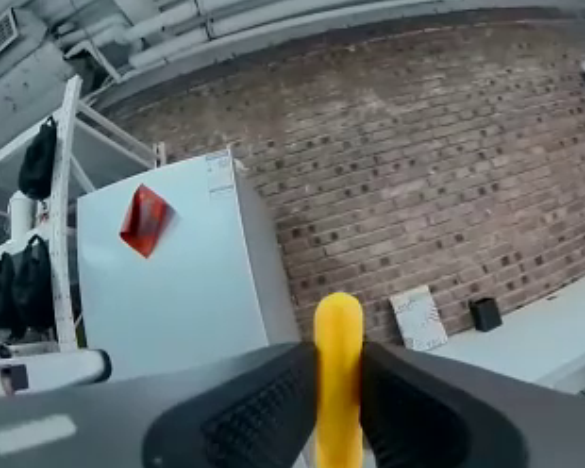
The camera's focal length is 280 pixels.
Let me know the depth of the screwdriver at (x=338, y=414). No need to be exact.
0.1 m

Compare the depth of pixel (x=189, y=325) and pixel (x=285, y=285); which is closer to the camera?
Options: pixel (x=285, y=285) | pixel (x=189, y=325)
pixel (x=189, y=325)

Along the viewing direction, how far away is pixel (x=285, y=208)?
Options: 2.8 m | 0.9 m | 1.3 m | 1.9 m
1.3 m

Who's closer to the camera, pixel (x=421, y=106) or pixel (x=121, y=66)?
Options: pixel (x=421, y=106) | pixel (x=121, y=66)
pixel (x=421, y=106)

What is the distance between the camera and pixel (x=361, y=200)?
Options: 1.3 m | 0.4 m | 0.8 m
1.3 m

